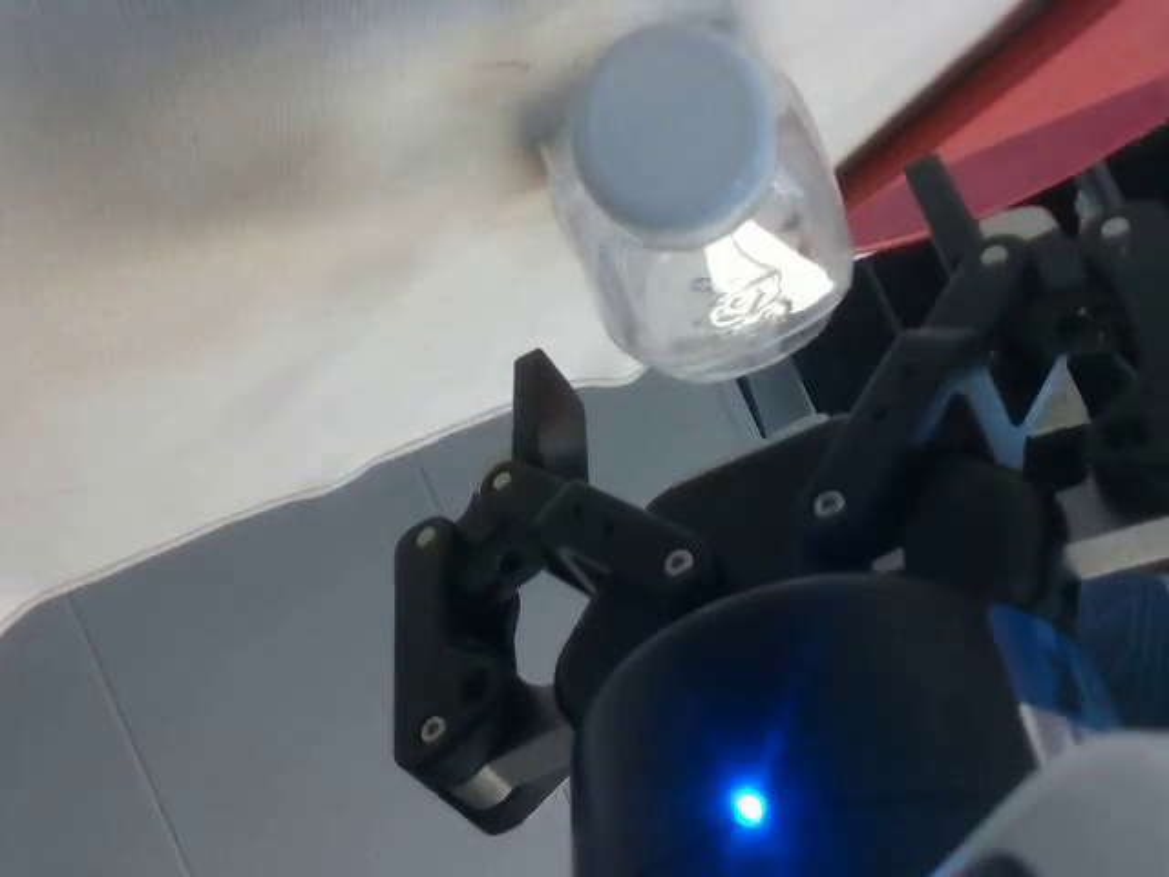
width of the white cap at [676, 114]: 3 cm
sensor-to-white cap at [676, 114] distance: 17 cm
the bottle at [700, 209] depth estimate: 17 cm
